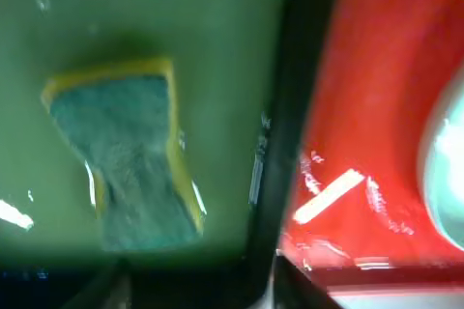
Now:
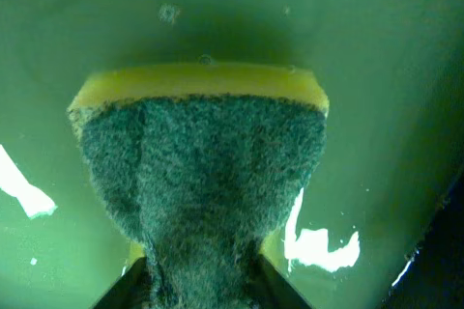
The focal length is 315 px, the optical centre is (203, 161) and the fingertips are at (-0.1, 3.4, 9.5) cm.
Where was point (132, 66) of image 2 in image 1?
[71, 70]
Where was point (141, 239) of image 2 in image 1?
[96, 166]
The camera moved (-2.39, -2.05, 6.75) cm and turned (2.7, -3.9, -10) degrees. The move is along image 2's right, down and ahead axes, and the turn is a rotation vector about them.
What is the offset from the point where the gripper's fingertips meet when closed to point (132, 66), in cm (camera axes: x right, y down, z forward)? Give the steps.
Same point in image 1: (71, 70)
Lens distortion: small, but the shift is too small to rely on once the turn is undone
Estimated depth ≈ 7.8 cm
Right of the camera = (x - centre x) · depth / focal length = (132 - 203) · 7.8 / 315 = -1.8 cm
Down from the camera = (y - centre y) · depth / focal length = (66 - 161) · 7.8 / 315 = -2.4 cm
From the fingertips = (right, down, depth) - fingertips = (-1.8, -2.4, 7.8) - (-0.1, 3.4, 9.5) = (-1.7, -5.8, -1.7) cm
Would the fingertips close on that exact spot? no
